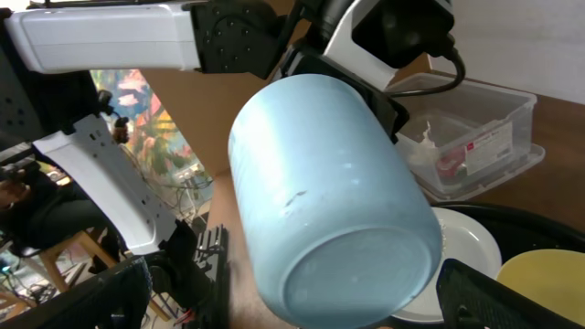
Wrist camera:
from the fingertips, is the plate located at <470, 246> under 30 cm away
Answer: no
